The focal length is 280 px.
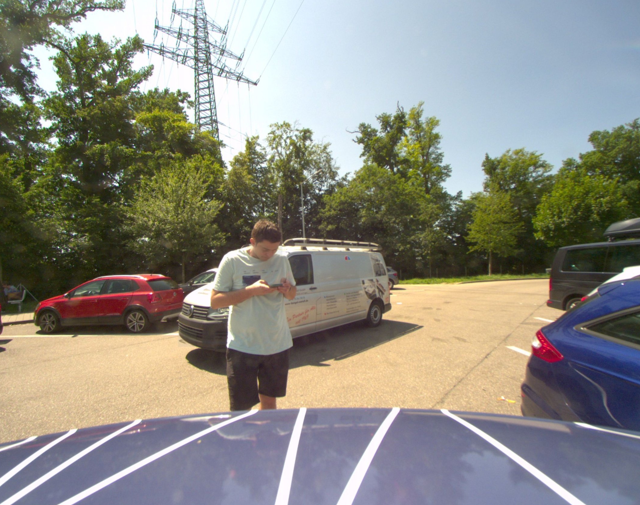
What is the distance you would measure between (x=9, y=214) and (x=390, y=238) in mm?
26010

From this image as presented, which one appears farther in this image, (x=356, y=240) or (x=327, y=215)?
(x=356, y=240)

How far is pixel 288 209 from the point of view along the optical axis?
29312 millimetres

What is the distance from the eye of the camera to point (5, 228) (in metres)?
10.9

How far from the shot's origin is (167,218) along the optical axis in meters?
16.2

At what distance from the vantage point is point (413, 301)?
1246 cm

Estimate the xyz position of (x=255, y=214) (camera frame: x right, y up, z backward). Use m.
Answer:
(-6.43, 3.73, -27.35)

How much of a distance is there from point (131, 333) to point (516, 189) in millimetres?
46846

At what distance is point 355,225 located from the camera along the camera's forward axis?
89.2 feet

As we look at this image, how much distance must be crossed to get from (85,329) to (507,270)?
144ft

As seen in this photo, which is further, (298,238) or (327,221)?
(298,238)

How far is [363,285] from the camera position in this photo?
254 inches

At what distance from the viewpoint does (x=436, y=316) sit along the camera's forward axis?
29.2 ft

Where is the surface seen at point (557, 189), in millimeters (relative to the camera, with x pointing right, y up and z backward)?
(22921, 5958, -28560)

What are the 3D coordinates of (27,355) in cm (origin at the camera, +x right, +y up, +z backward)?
(-613, -216, -528)

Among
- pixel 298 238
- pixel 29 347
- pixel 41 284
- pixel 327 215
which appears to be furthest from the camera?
pixel 298 238

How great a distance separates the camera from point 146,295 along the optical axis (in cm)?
661

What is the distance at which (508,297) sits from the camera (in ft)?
44.2

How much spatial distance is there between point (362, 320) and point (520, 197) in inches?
1590

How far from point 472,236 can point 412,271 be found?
7.04 meters

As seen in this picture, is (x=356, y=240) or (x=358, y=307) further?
(x=356, y=240)

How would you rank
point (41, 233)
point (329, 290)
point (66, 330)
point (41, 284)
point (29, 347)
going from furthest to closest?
point (41, 284), point (41, 233), point (66, 330), point (29, 347), point (329, 290)

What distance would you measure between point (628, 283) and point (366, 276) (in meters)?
4.06
